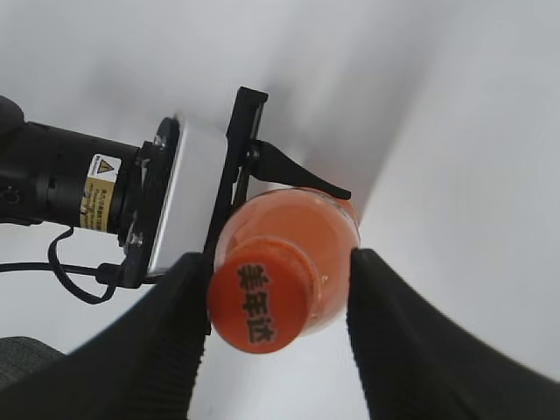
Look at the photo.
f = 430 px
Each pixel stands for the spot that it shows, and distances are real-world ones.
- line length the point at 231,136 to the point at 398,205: 0.152 metres.
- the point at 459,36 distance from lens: 0.331 metres.
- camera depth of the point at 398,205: 0.345 metres.
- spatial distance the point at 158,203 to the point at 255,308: 0.092 metres.
